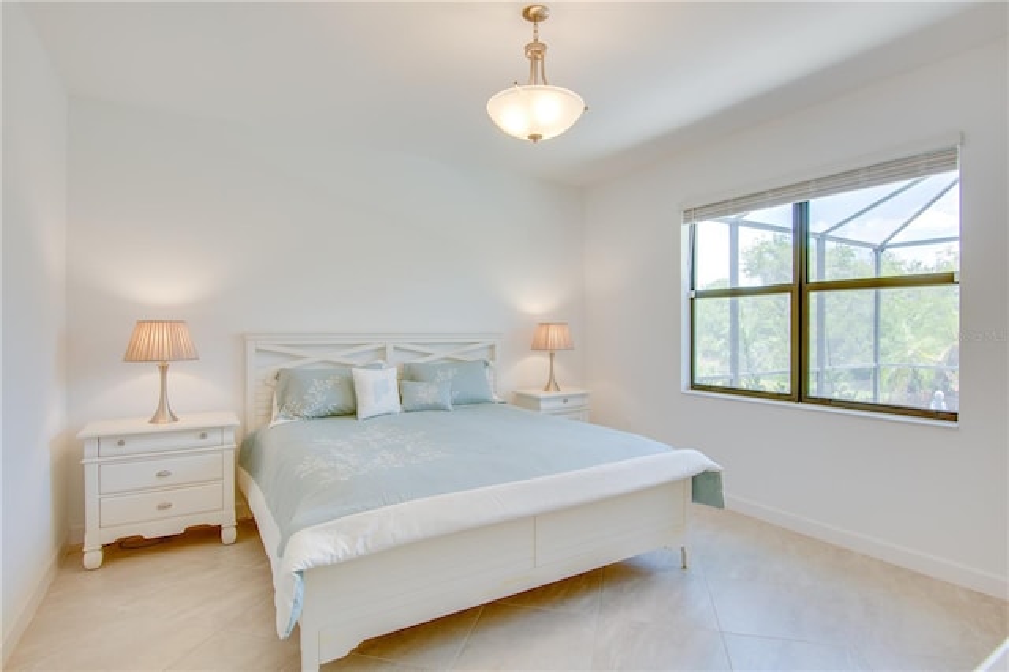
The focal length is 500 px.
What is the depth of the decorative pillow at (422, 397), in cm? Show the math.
Edges: (400, 395), (451, 393)
Physical span ≈ 35.4 cm
Span in pixels = sqrt((451 - 400)^2 + (395 - 393)^2) = 51 px
Depth = focal length * physical span / span in pixels = 500 * 35.4 / 51 = 347.1 cm
